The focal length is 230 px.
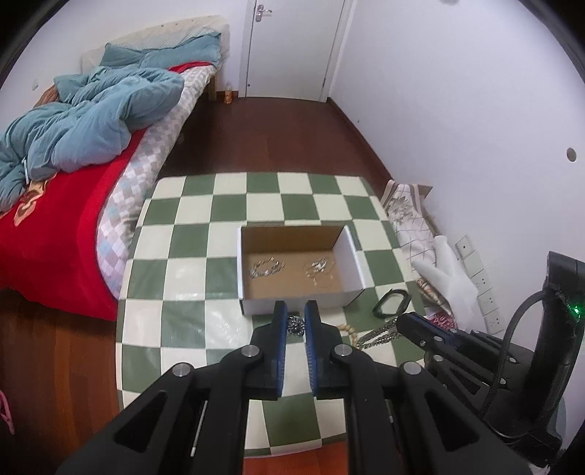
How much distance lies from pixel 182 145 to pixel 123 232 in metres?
1.22

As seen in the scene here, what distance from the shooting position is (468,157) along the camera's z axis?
0.70 metres

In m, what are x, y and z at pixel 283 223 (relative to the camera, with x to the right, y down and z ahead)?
(-0.022, -0.051, 0.459)

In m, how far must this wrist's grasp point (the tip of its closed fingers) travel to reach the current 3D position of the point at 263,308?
0.20

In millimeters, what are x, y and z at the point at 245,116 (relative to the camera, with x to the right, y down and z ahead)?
(-421, -1132, 1657)

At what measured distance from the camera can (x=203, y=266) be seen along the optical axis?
37.6 centimetres

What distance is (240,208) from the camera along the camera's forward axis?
0.46 metres

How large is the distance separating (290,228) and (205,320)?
0.20 metres

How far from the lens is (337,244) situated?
41.4cm

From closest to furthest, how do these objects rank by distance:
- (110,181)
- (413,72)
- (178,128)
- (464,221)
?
(110,181)
(178,128)
(464,221)
(413,72)

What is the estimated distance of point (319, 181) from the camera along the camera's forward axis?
1.820 ft

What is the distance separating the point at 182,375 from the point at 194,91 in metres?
1.35

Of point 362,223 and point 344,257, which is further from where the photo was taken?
point 362,223

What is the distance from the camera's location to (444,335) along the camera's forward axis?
0.14 m

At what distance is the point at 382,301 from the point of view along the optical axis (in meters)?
0.38

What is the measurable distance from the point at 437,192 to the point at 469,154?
0.908ft

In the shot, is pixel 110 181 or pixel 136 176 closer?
pixel 110 181

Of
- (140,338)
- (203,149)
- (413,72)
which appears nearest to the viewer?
(140,338)

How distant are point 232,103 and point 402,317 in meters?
2.32

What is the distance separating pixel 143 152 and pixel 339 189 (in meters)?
0.59

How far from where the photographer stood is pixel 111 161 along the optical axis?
430 mm

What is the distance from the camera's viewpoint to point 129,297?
31.2 cm

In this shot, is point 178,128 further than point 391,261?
Yes

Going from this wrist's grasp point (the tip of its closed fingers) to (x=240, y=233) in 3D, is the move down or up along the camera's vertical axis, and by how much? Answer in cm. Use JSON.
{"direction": "up", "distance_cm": 5.8}

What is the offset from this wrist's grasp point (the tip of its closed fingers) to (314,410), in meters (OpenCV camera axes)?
(0.030, 0.209, 0.141)

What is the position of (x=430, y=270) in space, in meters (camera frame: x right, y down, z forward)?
(0.492, 0.082, 0.705)

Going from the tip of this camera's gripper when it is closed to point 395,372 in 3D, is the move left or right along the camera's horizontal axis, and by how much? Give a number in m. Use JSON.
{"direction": "right", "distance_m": 0.036}
